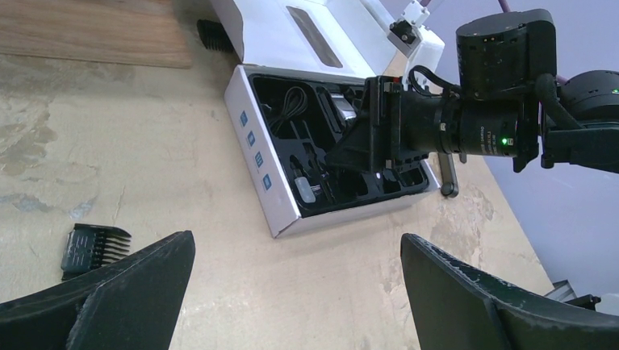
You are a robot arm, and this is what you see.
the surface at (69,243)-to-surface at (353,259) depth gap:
16 cm
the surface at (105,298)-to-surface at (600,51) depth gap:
56 cm
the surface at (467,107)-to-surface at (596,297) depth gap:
19 cm
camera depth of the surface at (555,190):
71 cm
